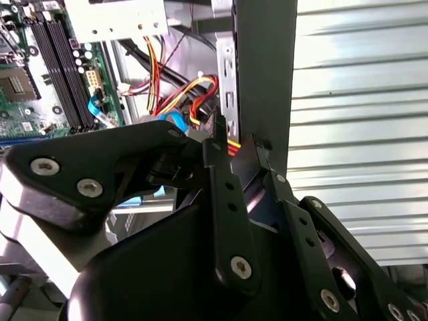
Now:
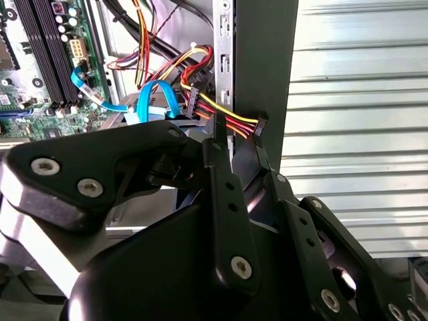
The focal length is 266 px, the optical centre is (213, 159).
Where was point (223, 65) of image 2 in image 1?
[228, 102]
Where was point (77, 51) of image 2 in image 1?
[93, 81]
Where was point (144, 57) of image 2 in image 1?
[155, 84]
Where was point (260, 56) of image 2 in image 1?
[262, 93]
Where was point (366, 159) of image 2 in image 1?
[375, 169]
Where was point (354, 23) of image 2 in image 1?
[355, 41]
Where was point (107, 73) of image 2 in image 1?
[120, 99]
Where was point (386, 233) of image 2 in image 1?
[400, 240]
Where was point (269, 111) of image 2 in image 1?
[273, 140]
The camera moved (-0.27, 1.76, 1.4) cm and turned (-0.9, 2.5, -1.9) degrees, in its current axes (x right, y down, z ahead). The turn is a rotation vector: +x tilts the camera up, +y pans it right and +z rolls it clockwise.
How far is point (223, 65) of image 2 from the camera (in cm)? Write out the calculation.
Same point in image 1: (228, 102)
Lens distortion: small
With the camera's turn undone = (228, 102) rotated by (0.9, -2.5, 1.9) degrees = (218, 98)
Shift in y = 98 - 65 = 33 px
Pixels from centre = 98 - 159 = -61 px
Depth = (focal length * move down - pixels from centre * move ahead) / shift = (266 * 1.76 - (-61) * 1.4) / 33 = (468.16 - (-85.4)) / 33 = 553.56 / 33 = 16.8 cm
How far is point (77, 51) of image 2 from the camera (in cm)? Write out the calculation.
Same point in image 1: (93, 81)
Lens distortion: small
With the camera's turn undone = (93, 81) rotated by (0.9, -2.5, 1.9) degrees = (81, 71)
Shift in y = 71 - 51 = 20 px
Pixels from centre = 71 - 159 = -88 px
Depth = (focal length * move down - pixels from centre * move ahead) / shift = (266 * 1.76 - (-88) * 1.4) / 20 = (468.16 - (-123.2)) / 20 = 591.36 / 20 = 29.6 cm
